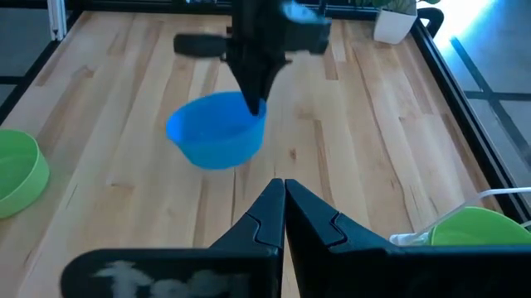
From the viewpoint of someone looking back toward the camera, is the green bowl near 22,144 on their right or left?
right

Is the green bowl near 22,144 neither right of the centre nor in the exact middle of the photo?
yes

